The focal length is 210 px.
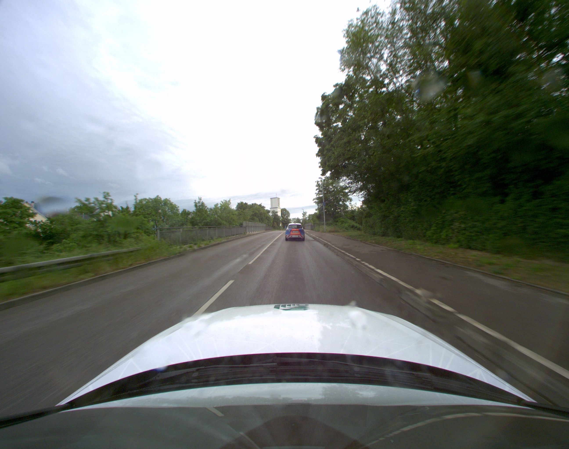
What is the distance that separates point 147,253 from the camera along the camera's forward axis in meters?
8.80

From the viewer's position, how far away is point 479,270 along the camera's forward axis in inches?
207

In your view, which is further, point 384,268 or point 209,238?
point 209,238

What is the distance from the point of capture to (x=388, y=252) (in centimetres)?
914

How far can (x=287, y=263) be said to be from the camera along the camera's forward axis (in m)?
7.96

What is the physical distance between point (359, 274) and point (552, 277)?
378 cm

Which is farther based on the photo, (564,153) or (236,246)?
(236,246)

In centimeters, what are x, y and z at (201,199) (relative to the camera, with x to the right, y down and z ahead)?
(-1890, -506, 4618)

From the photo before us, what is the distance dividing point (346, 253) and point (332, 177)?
997cm

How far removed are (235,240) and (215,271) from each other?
42.5 ft

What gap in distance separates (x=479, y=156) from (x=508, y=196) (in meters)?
1.50

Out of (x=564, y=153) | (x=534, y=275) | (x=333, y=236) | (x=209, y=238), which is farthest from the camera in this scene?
(x=333, y=236)

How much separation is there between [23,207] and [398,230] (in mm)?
44509

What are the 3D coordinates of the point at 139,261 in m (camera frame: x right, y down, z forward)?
(-5.82, 1.46, 8.31)

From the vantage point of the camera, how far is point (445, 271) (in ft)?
17.7

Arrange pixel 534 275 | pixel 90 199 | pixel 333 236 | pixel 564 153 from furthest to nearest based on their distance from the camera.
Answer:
pixel 333 236 > pixel 90 199 > pixel 564 153 > pixel 534 275

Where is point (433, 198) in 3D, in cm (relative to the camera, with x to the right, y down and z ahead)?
(715, -120, 1053)

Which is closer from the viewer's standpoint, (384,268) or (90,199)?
(384,268)

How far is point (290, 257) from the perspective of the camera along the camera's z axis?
9341 millimetres

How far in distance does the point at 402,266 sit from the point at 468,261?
1.75 metres

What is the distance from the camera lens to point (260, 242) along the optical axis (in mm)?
17161

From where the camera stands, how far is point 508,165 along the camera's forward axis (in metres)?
6.09

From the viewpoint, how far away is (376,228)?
1570cm
